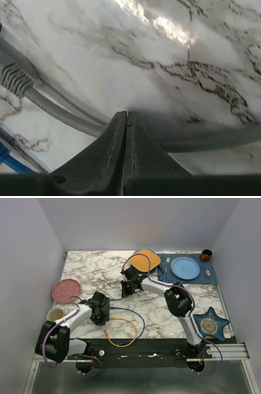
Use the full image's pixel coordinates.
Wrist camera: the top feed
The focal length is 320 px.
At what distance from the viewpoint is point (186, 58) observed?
0.129 metres

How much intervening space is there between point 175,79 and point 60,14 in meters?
0.062

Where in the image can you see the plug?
(10,74)

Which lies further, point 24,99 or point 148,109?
point 24,99

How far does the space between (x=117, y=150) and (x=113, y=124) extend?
0.095 ft

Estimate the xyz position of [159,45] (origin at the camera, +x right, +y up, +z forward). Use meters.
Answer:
(0.012, 0.022, 0.131)

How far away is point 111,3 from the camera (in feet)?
0.439

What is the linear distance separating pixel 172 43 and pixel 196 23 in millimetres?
13

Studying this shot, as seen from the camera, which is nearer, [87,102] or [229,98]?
[229,98]

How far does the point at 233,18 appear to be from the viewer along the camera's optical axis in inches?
4.47

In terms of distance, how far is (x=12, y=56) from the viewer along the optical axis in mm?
174

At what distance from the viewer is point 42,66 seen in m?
0.167

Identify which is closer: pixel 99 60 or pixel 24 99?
pixel 99 60

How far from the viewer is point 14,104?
7.48 inches

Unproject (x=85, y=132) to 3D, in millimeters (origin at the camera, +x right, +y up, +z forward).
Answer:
(-23, -17, 167)

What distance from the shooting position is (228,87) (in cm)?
12.5

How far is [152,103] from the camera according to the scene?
14.5 centimetres
